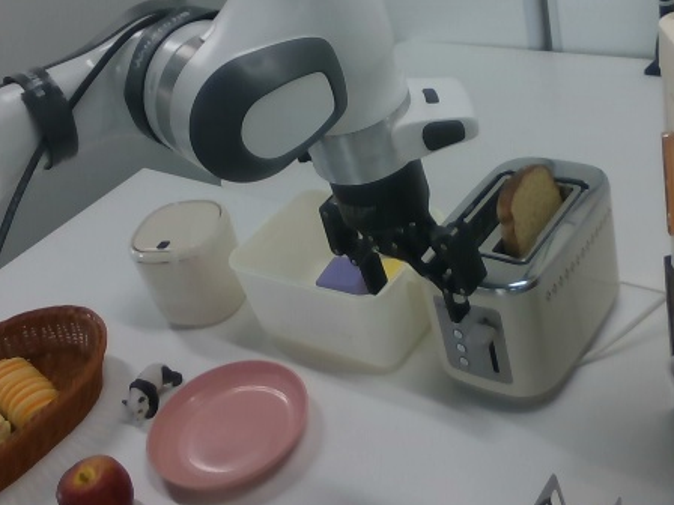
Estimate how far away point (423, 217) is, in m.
0.73
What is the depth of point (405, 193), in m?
0.70
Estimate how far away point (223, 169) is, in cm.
59.1
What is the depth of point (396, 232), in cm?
74.4
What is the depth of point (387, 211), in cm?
70.4
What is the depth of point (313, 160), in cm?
69.2
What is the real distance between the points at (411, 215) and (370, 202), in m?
0.04
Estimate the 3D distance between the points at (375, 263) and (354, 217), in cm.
12.1
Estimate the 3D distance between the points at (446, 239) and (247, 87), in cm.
22.1
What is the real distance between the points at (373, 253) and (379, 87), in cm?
22.0
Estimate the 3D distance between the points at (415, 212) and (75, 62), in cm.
27.5
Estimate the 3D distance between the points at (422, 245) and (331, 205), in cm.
9.7
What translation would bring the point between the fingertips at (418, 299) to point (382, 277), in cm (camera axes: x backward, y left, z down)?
-2.5, 3.2, -1.8
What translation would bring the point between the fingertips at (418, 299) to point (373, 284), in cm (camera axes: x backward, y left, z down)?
-1.7, 4.0, -1.2
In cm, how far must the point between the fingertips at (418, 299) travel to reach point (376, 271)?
4.8
